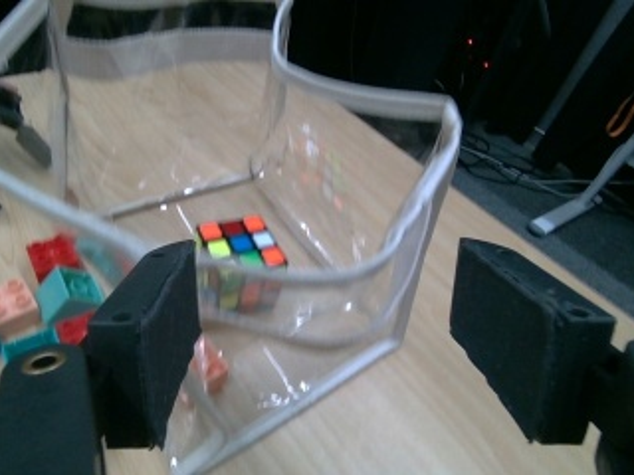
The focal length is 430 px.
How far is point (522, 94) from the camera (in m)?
2.002
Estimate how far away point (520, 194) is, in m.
1.789
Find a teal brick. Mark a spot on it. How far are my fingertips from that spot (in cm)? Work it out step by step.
Where the fingertips would meet: pixel (322, 262), depth ≈ 11.2 cm
Teal brick: pixel (68, 293), depth ≈ 30.0 cm
Ahead = object depth - fingertip depth = 30.0 - 11.2 = 18.8 cm
Right of the fingertips ≈ -16.3 cm
Down from the fingertips ≈ 3.3 cm
Total distance = √(ahead² + right² + down²) = √(18.8² + (-16.3)² + 3.3²) = 25.1 cm
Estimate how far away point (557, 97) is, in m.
1.938
